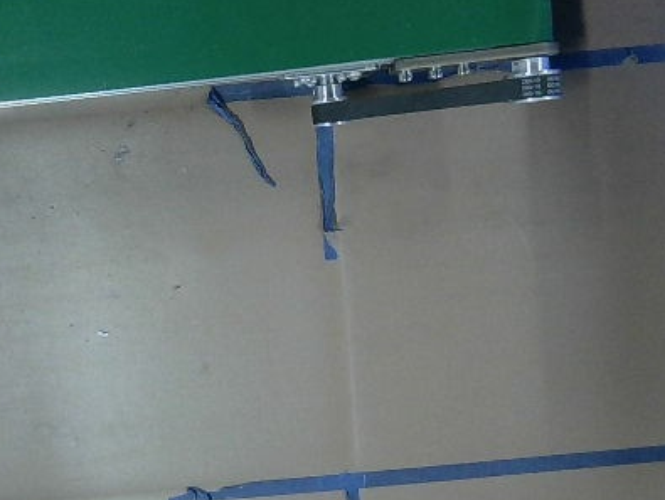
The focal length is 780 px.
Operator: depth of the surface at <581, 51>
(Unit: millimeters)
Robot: 450 mm or so.
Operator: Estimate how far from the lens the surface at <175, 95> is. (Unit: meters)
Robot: Maybe 0.443 m.
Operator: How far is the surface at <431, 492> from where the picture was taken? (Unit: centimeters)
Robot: 48.3 cm.
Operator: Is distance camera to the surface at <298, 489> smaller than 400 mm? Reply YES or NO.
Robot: NO.
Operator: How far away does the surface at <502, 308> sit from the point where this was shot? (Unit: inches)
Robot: The depth is 18.5 in.
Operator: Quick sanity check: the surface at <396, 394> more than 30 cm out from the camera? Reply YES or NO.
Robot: YES.
